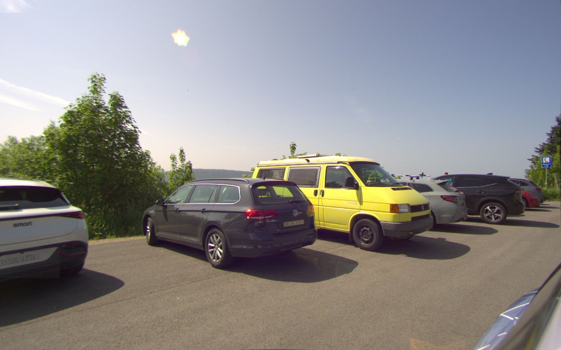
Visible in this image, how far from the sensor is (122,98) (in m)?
11.0

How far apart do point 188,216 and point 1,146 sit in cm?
945

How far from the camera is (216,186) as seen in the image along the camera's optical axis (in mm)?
5134

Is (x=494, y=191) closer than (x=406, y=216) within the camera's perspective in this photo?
No

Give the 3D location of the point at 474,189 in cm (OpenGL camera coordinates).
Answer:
(664, -58, -974)

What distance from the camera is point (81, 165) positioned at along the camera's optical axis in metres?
9.33

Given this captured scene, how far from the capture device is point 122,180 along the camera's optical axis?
35.3 feet

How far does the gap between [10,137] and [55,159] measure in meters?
3.19

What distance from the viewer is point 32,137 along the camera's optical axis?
34.3ft

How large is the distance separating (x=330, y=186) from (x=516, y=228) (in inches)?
233

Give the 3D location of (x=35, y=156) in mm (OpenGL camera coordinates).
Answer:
(-7927, 493, -9534)

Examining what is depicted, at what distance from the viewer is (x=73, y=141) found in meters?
9.96

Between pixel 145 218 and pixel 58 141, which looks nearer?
pixel 145 218

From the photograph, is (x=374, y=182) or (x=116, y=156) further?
(x=116, y=156)

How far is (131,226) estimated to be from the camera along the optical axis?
880 centimetres

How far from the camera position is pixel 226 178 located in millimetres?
5300

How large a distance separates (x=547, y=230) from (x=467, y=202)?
6.69 ft

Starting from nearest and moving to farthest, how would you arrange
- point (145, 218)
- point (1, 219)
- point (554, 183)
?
1. point (1, 219)
2. point (145, 218)
3. point (554, 183)

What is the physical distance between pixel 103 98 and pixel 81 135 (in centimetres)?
200

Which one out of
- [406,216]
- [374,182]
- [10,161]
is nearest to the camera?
[406,216]

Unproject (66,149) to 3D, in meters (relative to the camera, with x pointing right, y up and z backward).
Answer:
(-6.88, 0.69, -9.49)

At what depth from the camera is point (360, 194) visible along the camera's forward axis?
6112 millimetres

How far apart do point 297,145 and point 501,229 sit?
11.9 m
